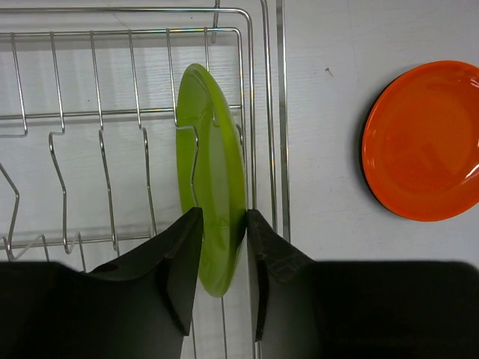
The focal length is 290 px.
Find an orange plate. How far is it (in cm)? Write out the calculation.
Pixel: (421, 134)
Edge pixels: (420, 66), (420, 220)
Size in the image = 220 - 66 = 154 px
Actual size ≈ 14.7 cm
Depth = focal length × actual size / size in the image = 290 × 14.7 / 154 = 27.7 cm
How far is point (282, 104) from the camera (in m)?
0.274
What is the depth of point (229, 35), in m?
0.260
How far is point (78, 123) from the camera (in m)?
0.261
